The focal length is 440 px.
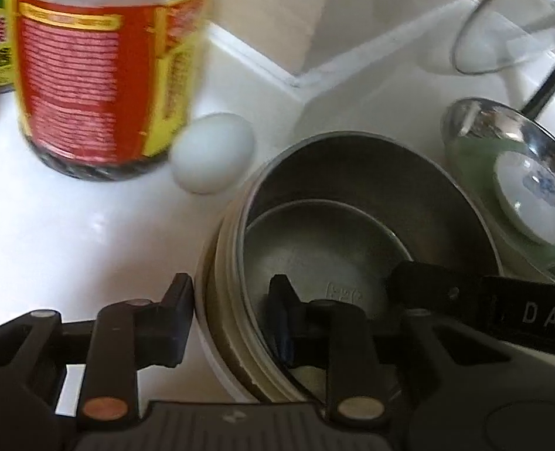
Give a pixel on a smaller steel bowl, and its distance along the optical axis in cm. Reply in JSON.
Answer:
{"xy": [317, 243], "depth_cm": 20.0}

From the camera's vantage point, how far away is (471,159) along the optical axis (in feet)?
1.12

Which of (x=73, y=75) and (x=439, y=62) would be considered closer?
(x=73, y=75)

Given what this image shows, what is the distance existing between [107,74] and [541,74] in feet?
2.00

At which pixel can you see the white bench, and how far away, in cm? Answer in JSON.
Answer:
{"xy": [9, 240], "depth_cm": 20.5}

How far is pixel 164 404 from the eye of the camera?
0.06m

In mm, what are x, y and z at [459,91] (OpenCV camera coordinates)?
(212, -147, 453)

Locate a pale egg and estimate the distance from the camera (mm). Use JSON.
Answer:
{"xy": [212, 152], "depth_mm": 239}

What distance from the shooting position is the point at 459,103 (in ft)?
1.16

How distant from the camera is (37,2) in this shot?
145 mm

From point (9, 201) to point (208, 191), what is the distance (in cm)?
11.9

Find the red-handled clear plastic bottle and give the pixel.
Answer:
(109, 40)

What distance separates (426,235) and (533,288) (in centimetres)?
7.1

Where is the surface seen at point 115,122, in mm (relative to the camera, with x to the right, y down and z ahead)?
(-81, -51, 203)

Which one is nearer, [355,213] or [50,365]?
[50,365]

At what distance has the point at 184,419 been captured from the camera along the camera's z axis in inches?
2.37

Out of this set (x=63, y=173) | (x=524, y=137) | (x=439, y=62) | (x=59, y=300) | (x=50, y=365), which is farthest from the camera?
(x=439, y=62)

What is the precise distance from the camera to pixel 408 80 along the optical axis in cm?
42.4

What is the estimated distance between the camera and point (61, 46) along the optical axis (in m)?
0.16

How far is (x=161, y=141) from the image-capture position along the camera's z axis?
23.7cm

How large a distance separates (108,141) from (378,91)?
260mm
